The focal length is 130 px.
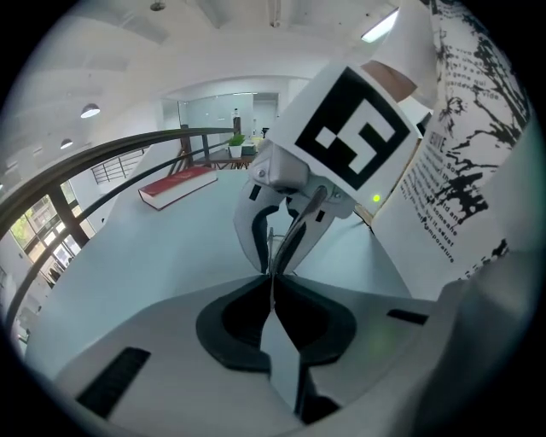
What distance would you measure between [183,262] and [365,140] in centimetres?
29.4

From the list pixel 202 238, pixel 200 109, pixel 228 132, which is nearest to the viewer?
pixel 202 238

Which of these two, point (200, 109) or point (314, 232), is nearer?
point (314, 232)

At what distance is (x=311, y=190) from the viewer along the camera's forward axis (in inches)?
4.61

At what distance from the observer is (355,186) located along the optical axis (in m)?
0.093

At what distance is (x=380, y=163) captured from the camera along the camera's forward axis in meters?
0.076

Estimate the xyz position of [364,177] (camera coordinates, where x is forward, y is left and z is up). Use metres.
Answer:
(0.087, -0.072, 0.029)

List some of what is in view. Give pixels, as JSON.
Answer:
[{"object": "glasses", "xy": [270, 256]}]

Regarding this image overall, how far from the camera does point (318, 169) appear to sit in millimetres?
94

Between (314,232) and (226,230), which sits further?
(226,230)

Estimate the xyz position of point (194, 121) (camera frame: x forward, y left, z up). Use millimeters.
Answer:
(3747, 2934, 3470)

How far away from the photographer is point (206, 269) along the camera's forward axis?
19.4cm

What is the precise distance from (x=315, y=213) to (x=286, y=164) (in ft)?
0.212

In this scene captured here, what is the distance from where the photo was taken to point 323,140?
0.079 metres

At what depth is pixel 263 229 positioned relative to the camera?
151mm

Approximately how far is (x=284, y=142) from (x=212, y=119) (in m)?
5.541

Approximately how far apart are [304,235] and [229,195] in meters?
0.342

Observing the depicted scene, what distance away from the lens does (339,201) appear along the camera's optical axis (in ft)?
0.404
